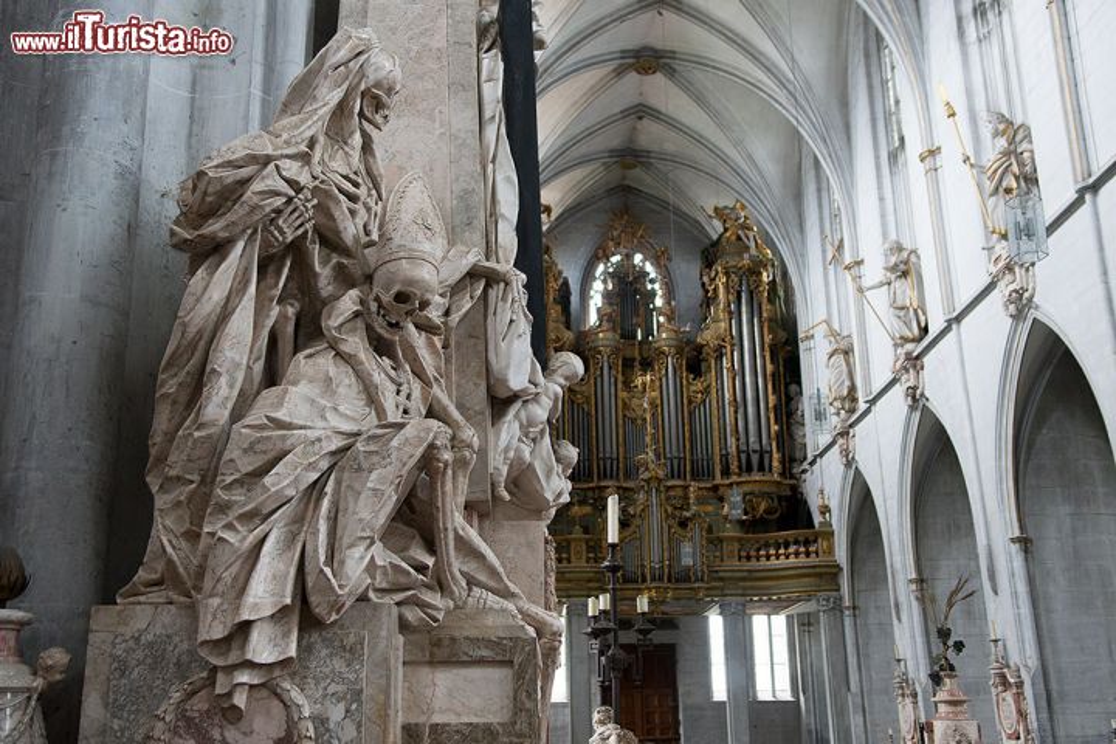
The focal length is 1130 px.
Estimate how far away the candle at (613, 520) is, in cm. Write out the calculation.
Edges: (613, 494), (612, 545)
Actual size ≈ 37.0 cm
Size in the image = √((613 − 612)² + (545 − 494)²) = 51 px
Depth = focal length × actual size ÷ size in the image = 1130 × 37.0 ÷ 51 = 819.8 cm
